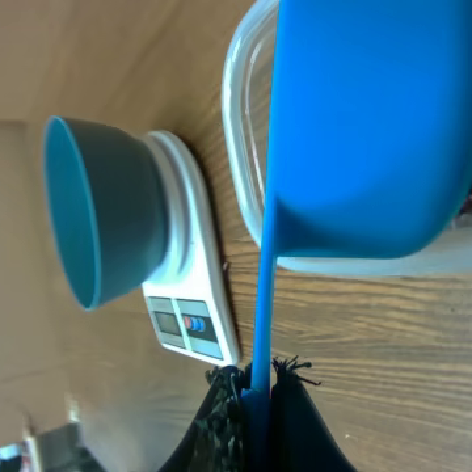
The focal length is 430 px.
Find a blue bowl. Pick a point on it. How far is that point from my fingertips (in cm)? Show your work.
Where the fingertips would meet: at (269, 390), depth ≈ 9.5 cm
Blue bowl: at (106, 201), depth ≈ 30.5 cm
Forward = object depth - fingertip depth = 30.5 - 9.5 = 21.0 cm
Right of the fingertips ≈ -11.7 cm
Down from the fingertips ≈ -5.8 cm
Total distance = sqrt(forward^2 + right^2 + down^2) = sqrt(21.0^2 + (-11.7)^2 + (-5.8)^2) = 24.7 cm
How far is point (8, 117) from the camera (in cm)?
106.4
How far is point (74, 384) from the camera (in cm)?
101.5
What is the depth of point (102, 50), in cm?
54.0
